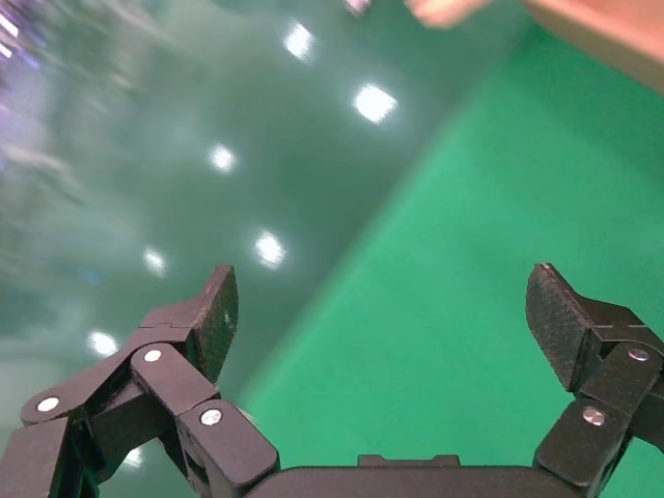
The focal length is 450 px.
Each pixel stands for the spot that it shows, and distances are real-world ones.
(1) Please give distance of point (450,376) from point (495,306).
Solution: 5.9 centimeters.
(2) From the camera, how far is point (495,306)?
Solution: 30.0 centimeters.
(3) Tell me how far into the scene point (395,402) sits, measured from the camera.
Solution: 34.0 centimeters.
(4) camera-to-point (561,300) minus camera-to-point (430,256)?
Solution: -21.1 centimeters.
